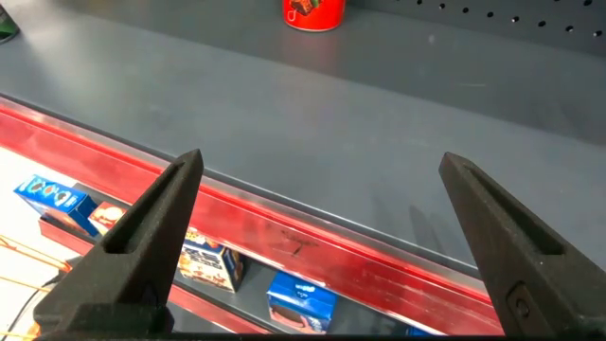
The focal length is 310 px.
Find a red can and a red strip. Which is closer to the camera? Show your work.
Red can: at (314, 15), depth ~ 29.9 cm
Red strip: at (369, 276), depth ~ 16.4 cm
Depths: 16.4 < 29.9
Closer: red strip
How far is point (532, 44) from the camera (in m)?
0.278
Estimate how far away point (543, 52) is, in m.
0.271
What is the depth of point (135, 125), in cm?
20.7
